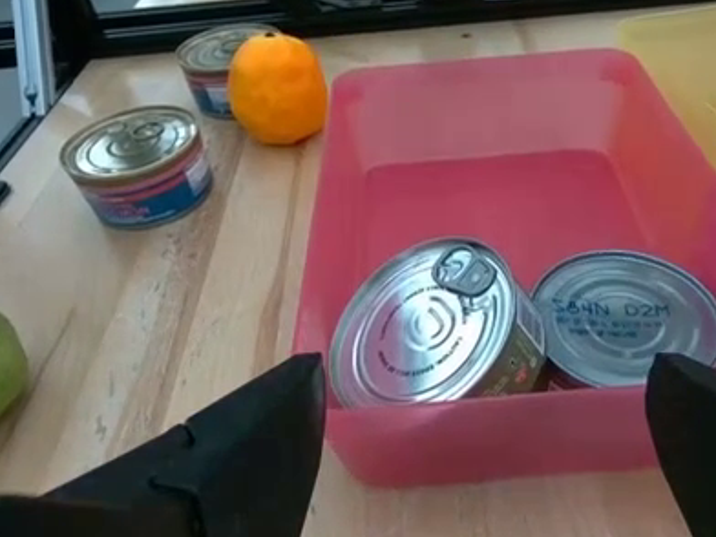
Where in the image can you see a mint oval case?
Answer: No mint oval case in view, so I can't say.
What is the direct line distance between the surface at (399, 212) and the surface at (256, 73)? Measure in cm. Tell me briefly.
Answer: Roughly 14.6 centimeters in a straight line.
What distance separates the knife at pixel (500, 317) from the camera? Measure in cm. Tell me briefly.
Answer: I don't see any knife in this image.
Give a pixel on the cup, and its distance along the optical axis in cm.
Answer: I can't find the cup in this picture.
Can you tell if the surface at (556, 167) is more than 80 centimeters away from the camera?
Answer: No.
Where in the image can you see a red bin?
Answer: (386, 134)
